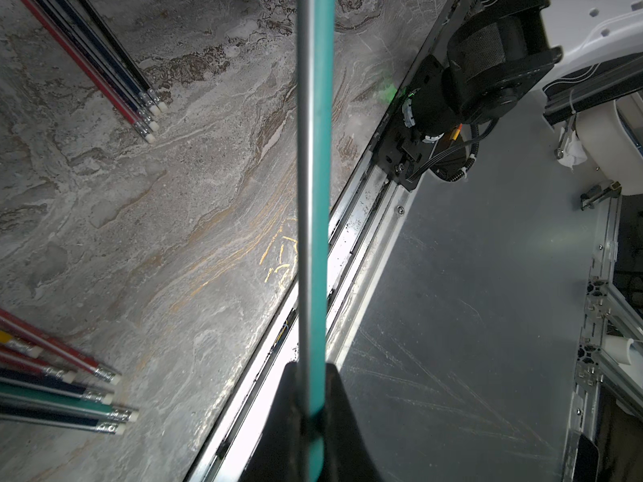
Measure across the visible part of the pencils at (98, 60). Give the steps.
True span ≈ 3.8 cm
Edge pixels: (86, 72), (120, 42)
Apparent span = √((120 − 86)² + (72 − 42)²) = 45 px
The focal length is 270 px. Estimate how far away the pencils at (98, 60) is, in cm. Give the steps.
Depth = focal length × true span ÷ apparent span = 270 × 3.8 ÷ 45 = 22.8 cm
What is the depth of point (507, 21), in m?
0.246
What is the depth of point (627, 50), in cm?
24.2
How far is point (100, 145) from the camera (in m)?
0.223
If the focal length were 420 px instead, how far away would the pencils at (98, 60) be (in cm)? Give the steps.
Depth = focal length × true span ÷ apparent span = 420 × 3.8 ÷ 45 = 35.5 cm
